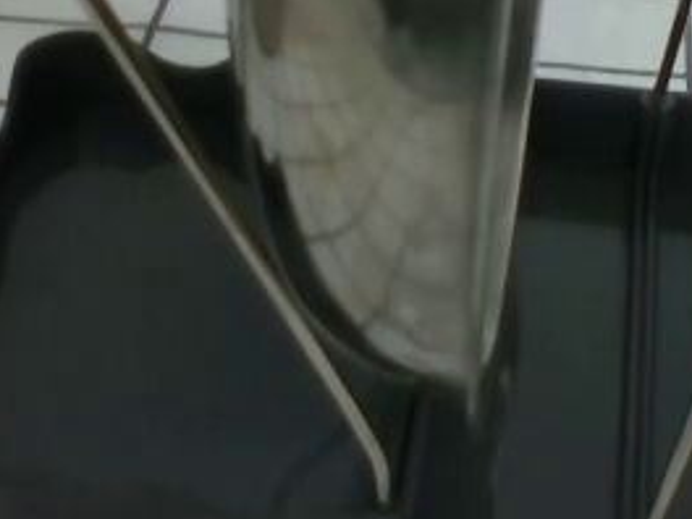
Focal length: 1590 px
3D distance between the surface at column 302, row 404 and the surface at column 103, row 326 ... 5.0cm
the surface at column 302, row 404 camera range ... 34.0cm
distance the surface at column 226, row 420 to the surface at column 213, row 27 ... 14.9cm
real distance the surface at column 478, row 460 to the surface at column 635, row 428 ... 3.5cm
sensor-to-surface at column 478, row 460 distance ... 32.7cm
